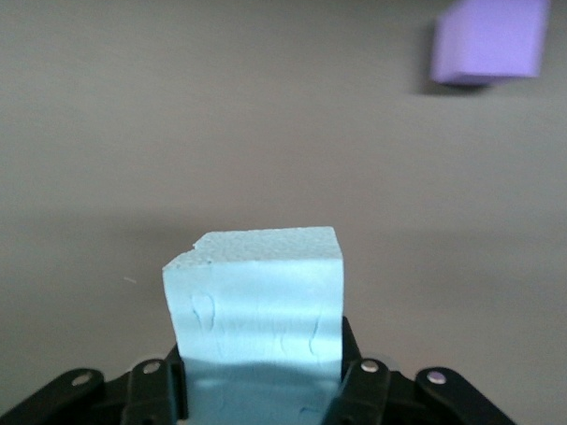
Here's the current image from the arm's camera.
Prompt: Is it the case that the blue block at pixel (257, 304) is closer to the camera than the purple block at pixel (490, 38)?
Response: Yes

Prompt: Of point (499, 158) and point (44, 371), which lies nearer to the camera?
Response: Point (499, 158)

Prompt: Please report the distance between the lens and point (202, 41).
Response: Approximately 35.6 centimetres

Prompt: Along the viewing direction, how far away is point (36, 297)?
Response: Approximately 42.2 centimetres

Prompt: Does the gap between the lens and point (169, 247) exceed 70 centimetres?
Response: No

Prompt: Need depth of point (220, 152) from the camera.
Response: Approximately 37.9 centimetres

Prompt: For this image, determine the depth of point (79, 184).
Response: Approximately 39.2 centimetres

